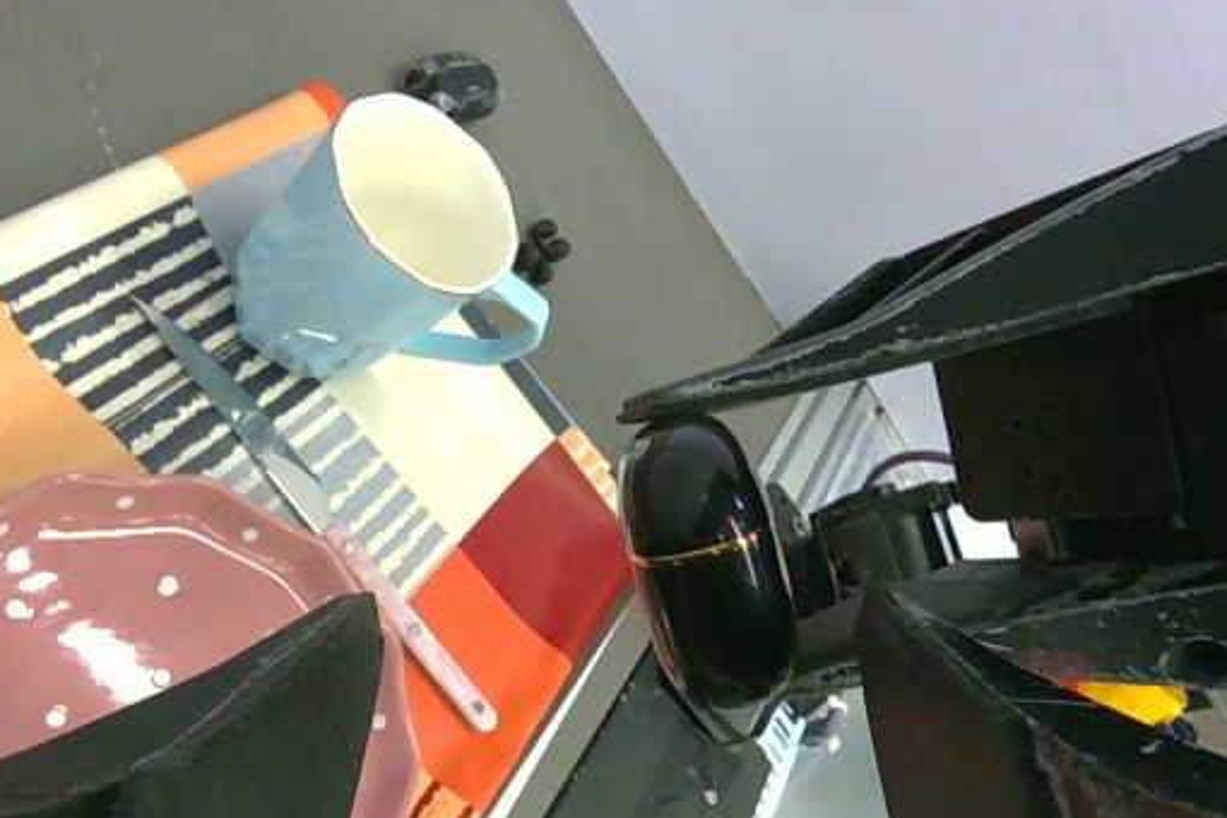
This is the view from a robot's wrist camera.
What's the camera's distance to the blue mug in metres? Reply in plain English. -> Along the camera's viewing axis, the blue mug is 0.328 m out.
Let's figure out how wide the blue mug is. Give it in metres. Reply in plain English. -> A grasp on the blue mug requires a jaw opening of about 0.107 m.
